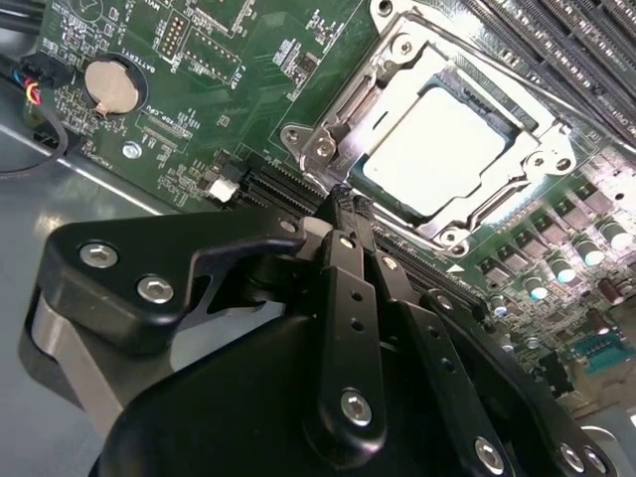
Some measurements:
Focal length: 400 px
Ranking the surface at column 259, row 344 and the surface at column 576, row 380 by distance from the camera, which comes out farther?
surface at column 576, row 380

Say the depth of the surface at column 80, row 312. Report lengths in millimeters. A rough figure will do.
67

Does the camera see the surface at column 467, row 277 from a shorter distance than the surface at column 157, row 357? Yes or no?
No.

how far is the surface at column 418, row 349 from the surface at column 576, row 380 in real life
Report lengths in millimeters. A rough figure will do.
189

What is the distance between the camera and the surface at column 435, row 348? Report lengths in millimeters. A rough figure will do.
87

